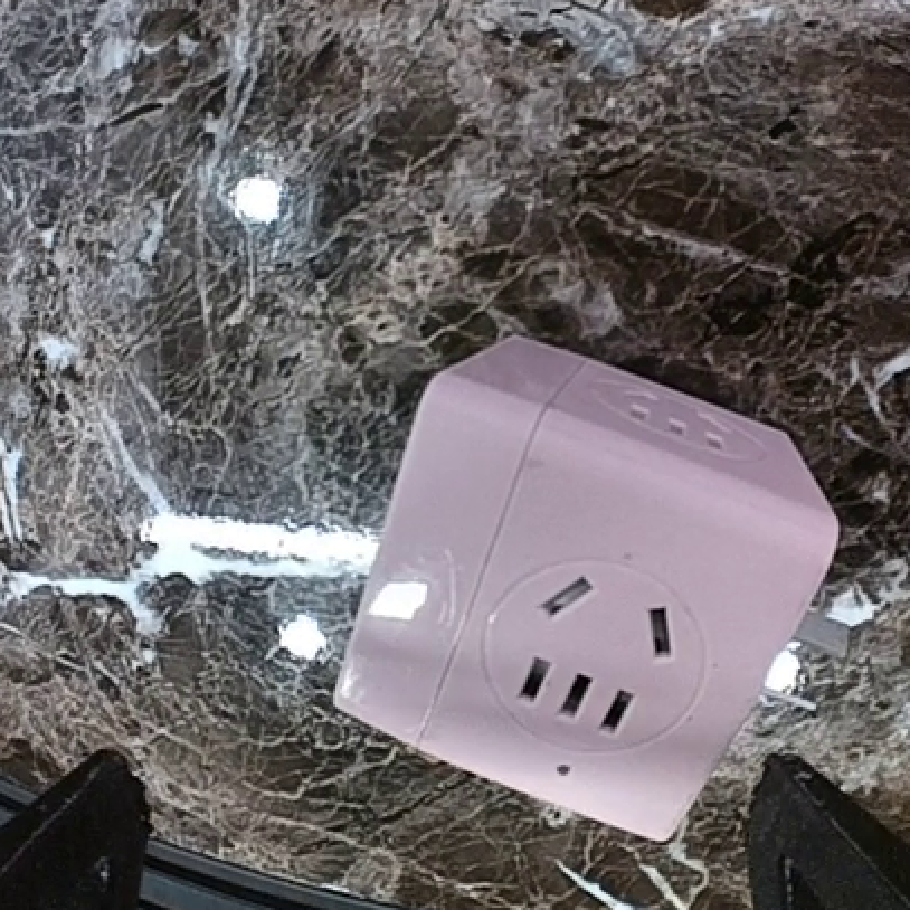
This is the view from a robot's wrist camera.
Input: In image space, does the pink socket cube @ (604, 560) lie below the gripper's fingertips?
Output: No.
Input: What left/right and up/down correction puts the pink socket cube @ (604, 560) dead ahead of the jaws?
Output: 2.0cm right and 2.9cm up, then it's aligned.
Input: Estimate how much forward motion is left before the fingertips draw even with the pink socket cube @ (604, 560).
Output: The pink socket cube @ (604, 560) is 1.7cm ahead.
